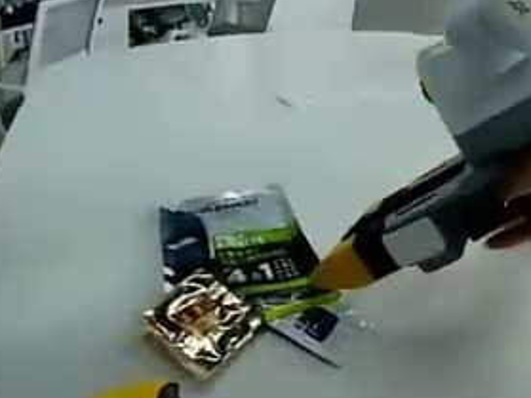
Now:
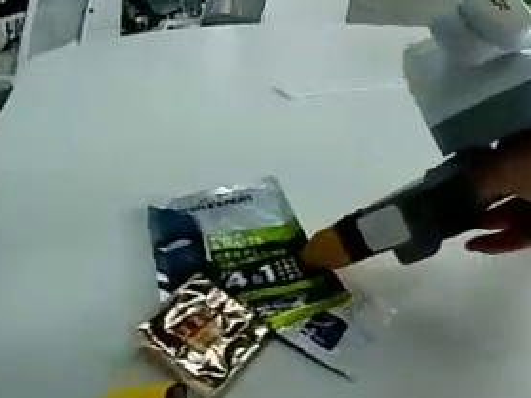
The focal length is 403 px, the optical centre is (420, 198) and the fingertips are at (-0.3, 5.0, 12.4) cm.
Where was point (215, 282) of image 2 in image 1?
[216, 277]
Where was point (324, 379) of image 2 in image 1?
[316, 369]
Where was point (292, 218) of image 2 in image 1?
[292, 221]
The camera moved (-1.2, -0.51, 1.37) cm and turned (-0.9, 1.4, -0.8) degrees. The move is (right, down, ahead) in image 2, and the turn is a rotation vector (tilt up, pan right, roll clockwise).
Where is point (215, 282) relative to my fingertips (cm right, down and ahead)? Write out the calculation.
In image 1: (216, 277)
Lens distortion: too large to triangulate
Depth: about 23.0 cm
Right of the camera: about -13.1 cm
Down from the camera: about 5.4 cm
From the fingertips = (right, down, depth) - fingertips = (-13.1, 5.4, 23.0) - (-0.3, 5.0, 12.4) = (-12.8, 0.4, 10.6) cm
Between the fingers? no
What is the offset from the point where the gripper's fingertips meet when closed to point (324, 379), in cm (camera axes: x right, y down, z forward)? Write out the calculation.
In image 1: (316, 369)
Lens distortion: too large to triangulate
Depth: about 19.7 cm
Right of the camera: about -5.2 cm
Down from the camera: about 9.7 cm
From the fingertips = (right, down, depth) - fingertips = (-5.2, 9.7, 19.7) - (-0.3, 5.0, 12.4) = (-4.9, 4.7, 7.3) cm
Between the fingers? no
